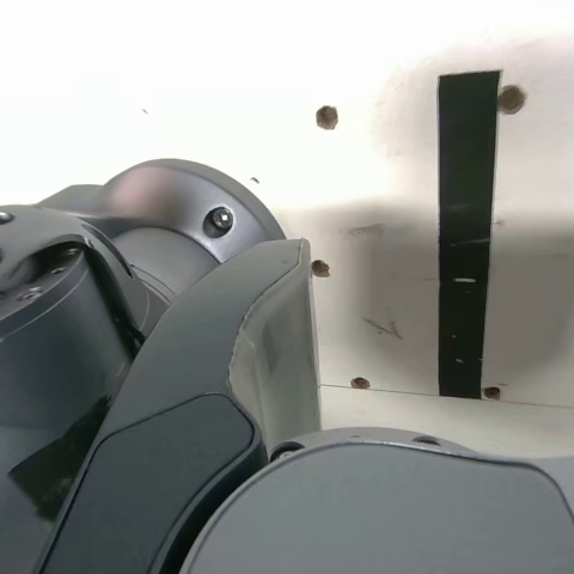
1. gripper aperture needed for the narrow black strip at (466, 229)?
About 2.0 cm.
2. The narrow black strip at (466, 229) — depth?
About 18.5 cm.
